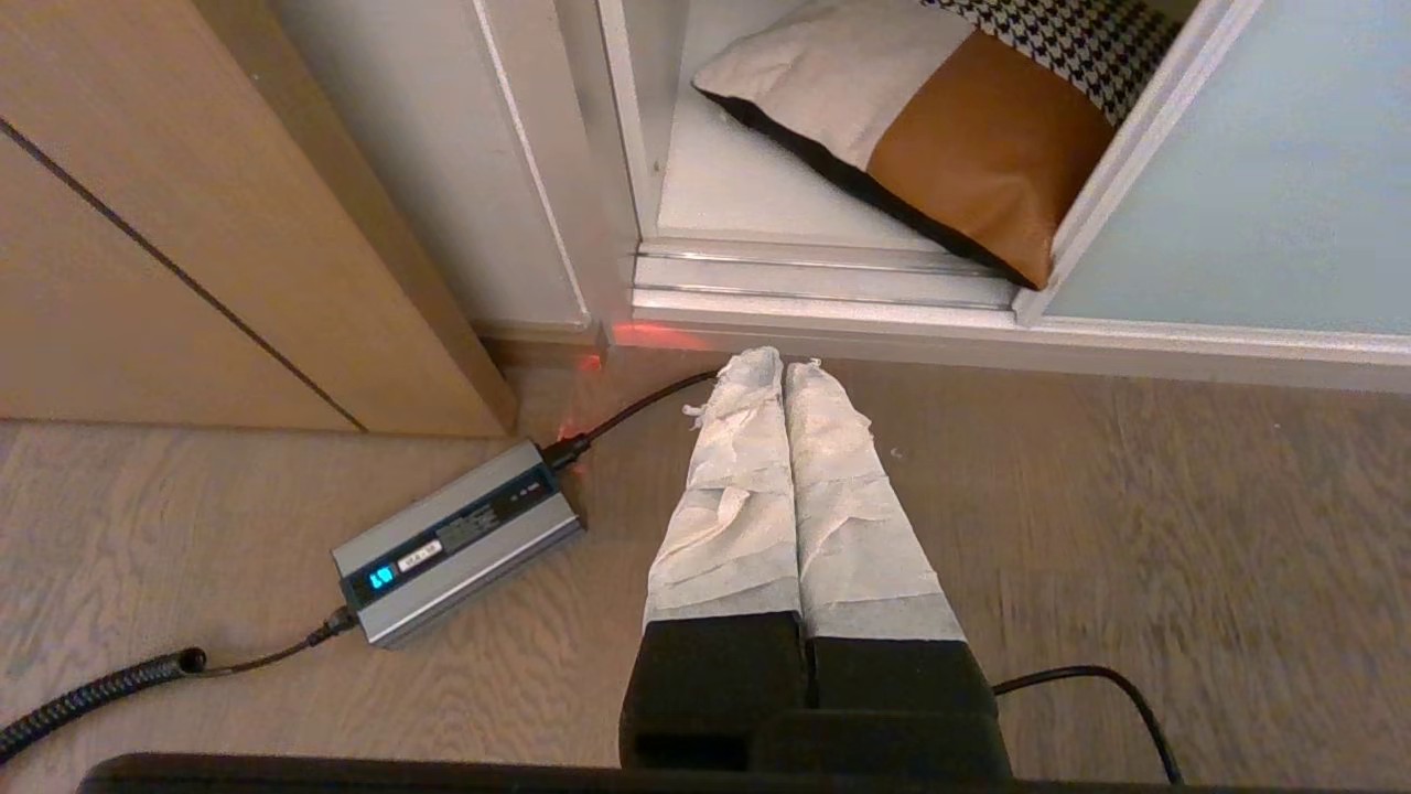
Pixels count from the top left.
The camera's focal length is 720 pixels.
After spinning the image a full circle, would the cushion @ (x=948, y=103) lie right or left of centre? right
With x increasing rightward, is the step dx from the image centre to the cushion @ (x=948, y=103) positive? yes
